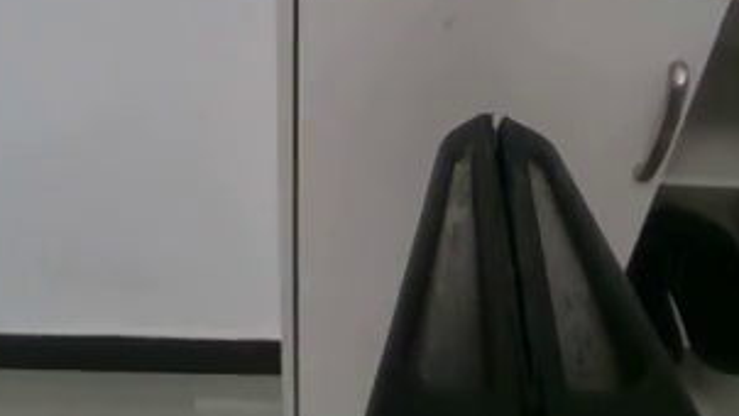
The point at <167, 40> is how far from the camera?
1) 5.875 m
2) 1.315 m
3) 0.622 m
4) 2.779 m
3
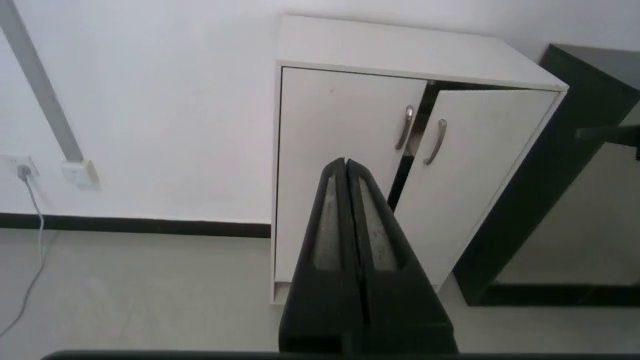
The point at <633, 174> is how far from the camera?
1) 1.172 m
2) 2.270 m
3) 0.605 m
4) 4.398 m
3
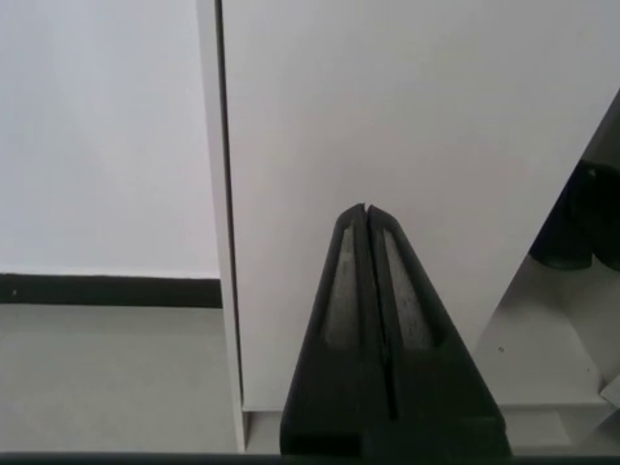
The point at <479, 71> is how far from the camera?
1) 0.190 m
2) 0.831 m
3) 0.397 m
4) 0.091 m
1
